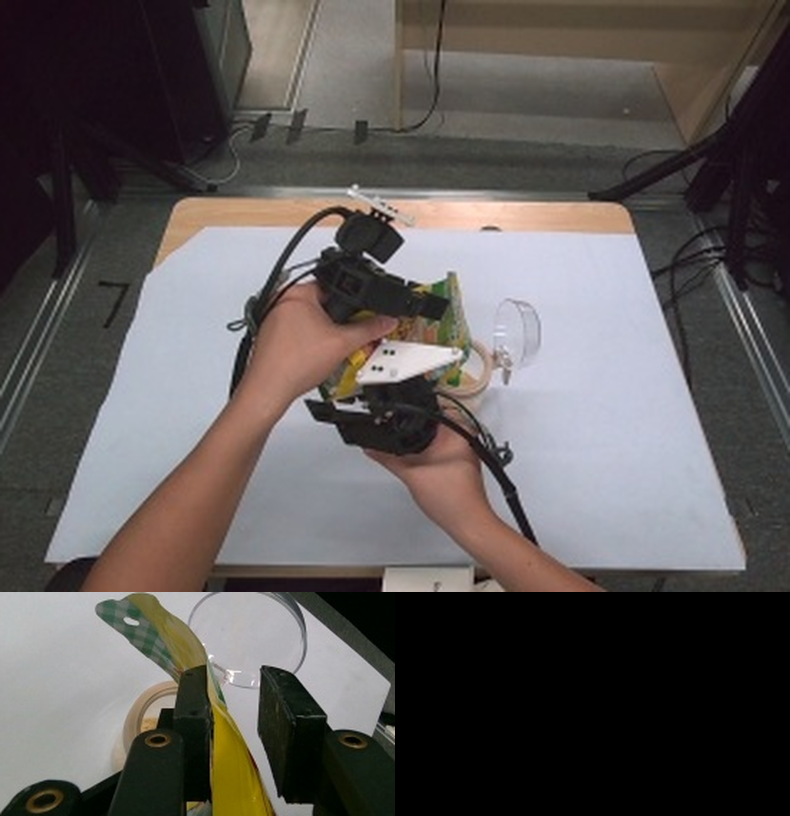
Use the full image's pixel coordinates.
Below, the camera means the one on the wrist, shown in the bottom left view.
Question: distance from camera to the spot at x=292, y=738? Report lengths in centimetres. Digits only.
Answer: 8.0

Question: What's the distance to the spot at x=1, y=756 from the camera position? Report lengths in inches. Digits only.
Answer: 10.3

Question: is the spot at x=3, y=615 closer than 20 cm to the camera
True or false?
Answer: False.

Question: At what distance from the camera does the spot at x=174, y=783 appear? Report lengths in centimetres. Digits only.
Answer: 6.2

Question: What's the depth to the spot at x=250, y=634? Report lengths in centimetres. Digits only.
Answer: 20.7

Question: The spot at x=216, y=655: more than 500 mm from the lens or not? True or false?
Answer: False.

